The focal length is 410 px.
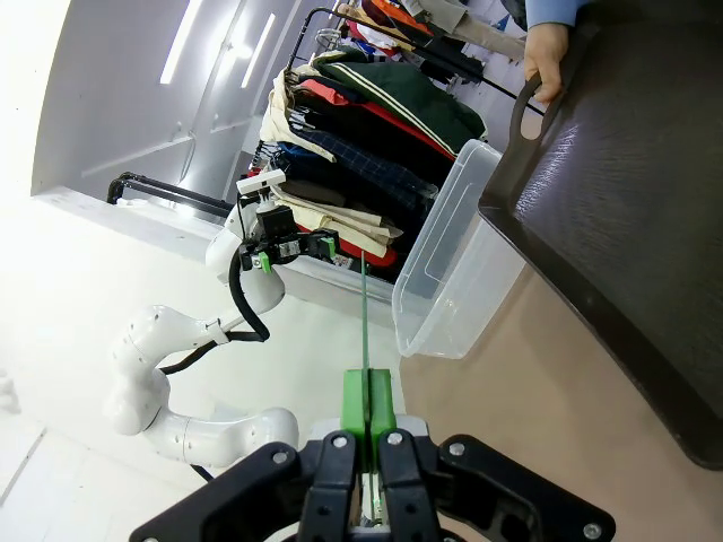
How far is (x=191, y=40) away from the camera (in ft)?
8.943

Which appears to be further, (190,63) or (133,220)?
(190,63)

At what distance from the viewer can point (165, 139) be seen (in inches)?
124.47

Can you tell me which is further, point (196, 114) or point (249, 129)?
point (249, 129)

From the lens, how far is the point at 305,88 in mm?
1601

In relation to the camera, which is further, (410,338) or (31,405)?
(31,405)

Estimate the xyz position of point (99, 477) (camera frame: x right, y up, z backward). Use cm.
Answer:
(-188.9, -142.4, -225.5)

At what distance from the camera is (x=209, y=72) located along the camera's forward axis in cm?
349.3

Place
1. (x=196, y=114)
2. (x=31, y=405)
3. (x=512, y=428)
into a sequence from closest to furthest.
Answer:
(x=512, y=428) → (x=31, y=405) → (x=196, y=114)

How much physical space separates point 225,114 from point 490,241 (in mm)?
4938

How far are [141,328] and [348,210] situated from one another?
1229 mm

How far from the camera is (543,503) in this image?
0.255ft

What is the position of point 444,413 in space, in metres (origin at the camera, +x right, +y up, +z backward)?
(0.132, -0.214, -0.618)

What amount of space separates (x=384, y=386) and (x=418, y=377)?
65.7cm

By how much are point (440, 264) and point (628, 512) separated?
527 millimetres

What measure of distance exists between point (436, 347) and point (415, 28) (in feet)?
9.560

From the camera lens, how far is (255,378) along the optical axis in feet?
6.607

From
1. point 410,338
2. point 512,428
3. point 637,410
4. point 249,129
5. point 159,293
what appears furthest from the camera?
point 249,129

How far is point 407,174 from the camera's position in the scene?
1669 millimetres

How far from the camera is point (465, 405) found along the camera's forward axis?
56.7 centimetres

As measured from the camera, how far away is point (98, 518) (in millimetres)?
1988

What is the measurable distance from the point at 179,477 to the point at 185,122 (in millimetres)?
3116

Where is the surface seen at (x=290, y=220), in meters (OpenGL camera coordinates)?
(-0.113, 0.094, -0.637)
